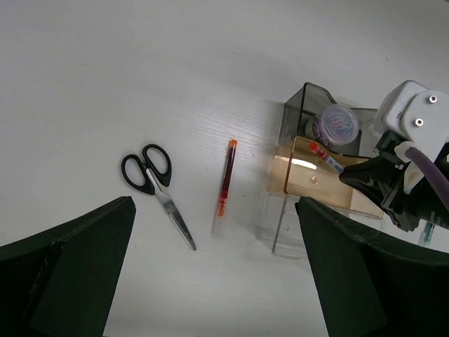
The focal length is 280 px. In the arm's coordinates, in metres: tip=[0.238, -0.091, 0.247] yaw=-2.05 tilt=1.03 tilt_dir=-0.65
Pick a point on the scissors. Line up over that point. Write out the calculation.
Scissors: pixel (160, 196)
Spot straight below the gripper: (176, 203)
Error right in the image ≈ -0.022 m
Error up in the image ≈ 0.009 m
Image right, in the arm's axes = (cos(yaw), sin(yaw)) = (cos(-2.05), sin(-2.05)) = (-0.461, -0.887)
Image up, in the arm's axes = (-sin(yaw), cos(yaw)) = (0.887, -0.461)
Move = error right · image right + error up · image up = -0.022 · (-0.461, -0.887) + 0.009 · (0.887, -0.461) = (0.018, 0.015) m
Goal = tip + move = (0.238, -0.091) + (0.018, 0.015) = (0.256, -0.076) m
Length of the move = √(0.018² + 0.015²) = 0.023 m
Already lined up (within 0.02 m)? 0.023 ≥ 0.02, so no
